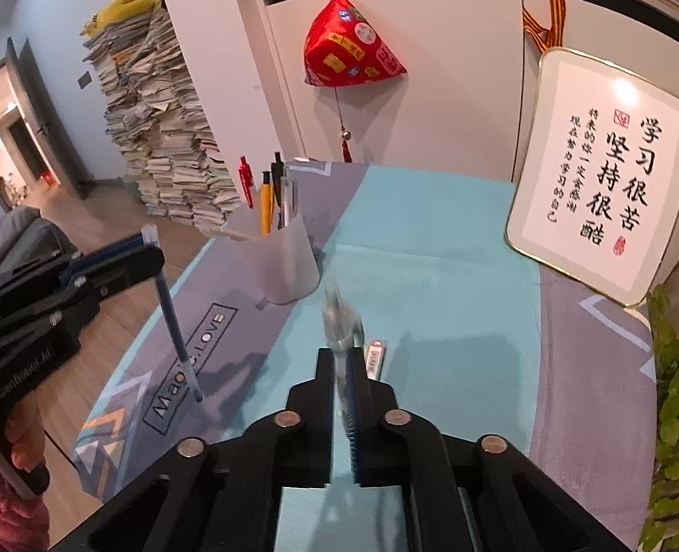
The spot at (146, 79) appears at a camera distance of 815 mm.
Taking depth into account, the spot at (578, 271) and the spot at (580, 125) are 158 mm apart.
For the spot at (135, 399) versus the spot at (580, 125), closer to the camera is the spot at (580, 125).
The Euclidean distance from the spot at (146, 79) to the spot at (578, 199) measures 1283 mm.
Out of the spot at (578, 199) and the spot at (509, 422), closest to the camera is the spot at (509, 422).
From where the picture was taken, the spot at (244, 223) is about 305 mm away.
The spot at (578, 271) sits 273 mm from the camera.
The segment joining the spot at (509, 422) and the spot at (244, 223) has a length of 309 mm.
